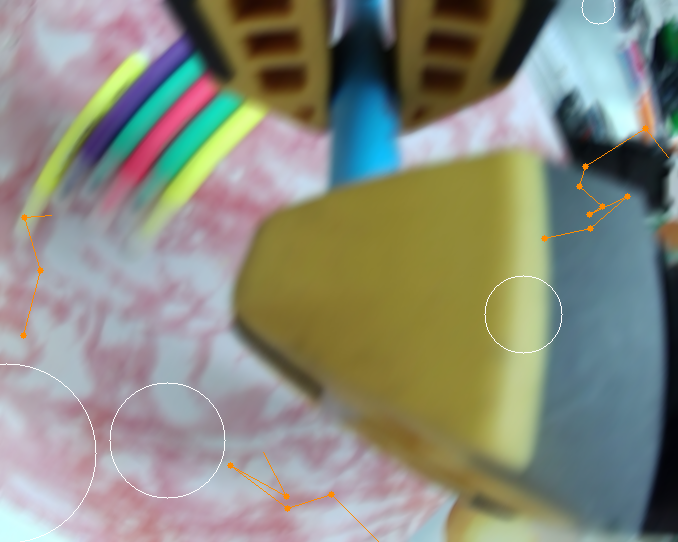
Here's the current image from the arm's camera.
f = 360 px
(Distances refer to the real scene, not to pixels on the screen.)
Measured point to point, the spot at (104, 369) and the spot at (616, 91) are 79.3 centimeters apart.
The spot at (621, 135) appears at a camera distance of 45.9 centimeters.
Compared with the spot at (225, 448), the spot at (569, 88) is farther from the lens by 8.2 centimeters.
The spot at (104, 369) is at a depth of 18.6 centimeters.
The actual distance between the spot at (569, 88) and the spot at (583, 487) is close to 48.6 centimeters.
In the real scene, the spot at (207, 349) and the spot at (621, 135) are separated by 70.7 centimeters, point to point.
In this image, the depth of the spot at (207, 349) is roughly 22.4 centimeters.
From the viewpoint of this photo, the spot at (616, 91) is 42.0 centimeters away.
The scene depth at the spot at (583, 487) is 2.6 centimeters.
